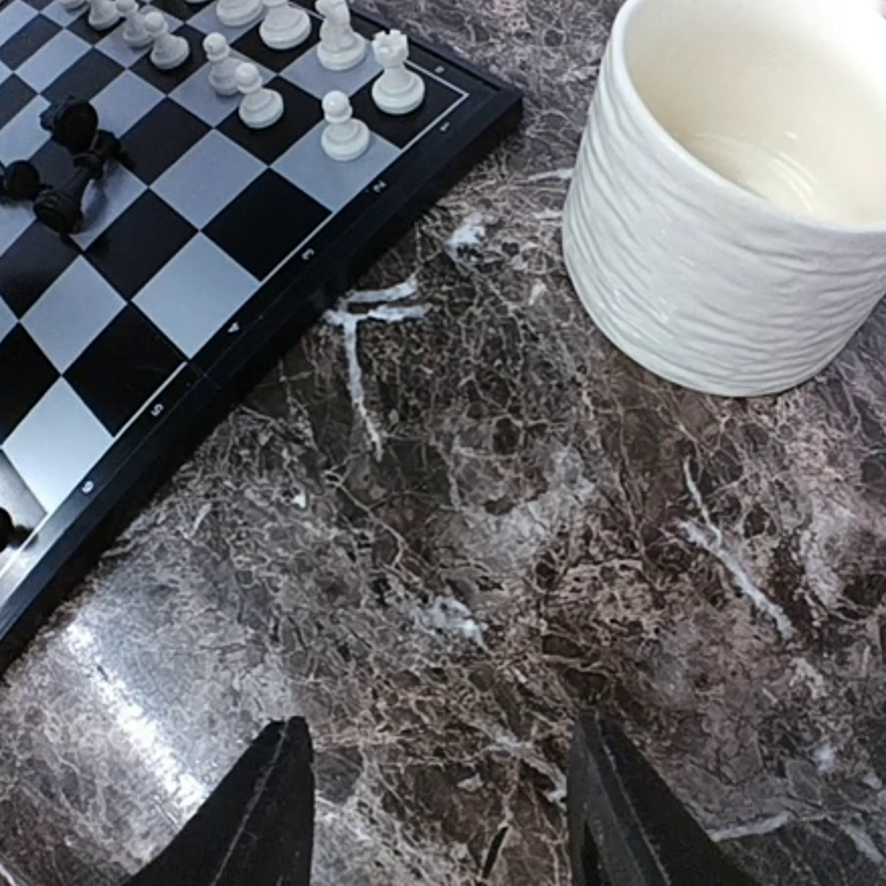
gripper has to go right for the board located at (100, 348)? no
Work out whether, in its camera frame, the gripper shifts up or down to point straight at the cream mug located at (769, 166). up
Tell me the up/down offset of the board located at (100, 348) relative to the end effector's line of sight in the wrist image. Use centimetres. up 1.6 centimetres
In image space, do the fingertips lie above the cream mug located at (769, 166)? no
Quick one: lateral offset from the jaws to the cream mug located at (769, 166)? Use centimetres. right 10.5 centimetres
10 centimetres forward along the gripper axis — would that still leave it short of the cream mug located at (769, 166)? yes
